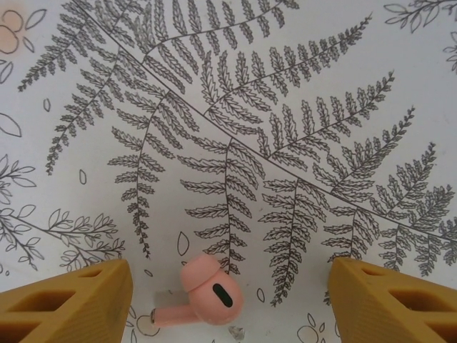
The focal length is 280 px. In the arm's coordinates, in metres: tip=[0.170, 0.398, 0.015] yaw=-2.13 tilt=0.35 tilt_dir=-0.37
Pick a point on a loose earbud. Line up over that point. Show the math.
Loose earbud: at (203, 289)
Going straight down, the gripper lands at: (231, 273)
Gap right in the picture ~ -0.009 m
Gap up in the picture ~ -0.003 m
Picture right, in the arm's axes = (cos(yaw), sin(yaw)) = (cos(-2.13), sin(-2.13)) = (-0.531, -0.848)
Picture up, in the arm's axes = (-sin(yaw), cos(yaw)) = (0.848, -0.531)
Move = gap right * picture right + gap up * picture up = -0.009 * (-0.531, -0.848) + (-0.003) * (0.848, -0.531) = (0.002, 0.009) m
Goal = tip + move = (0.170, 0.398) + (0.002, 0.009) = (0.172, 0.407) m
Distance to move = sqrt(0.002**2 + 0.009**2) = 0.009 m
Lined up already (within 0.02 m)? 0.009 < 0.02, so yes
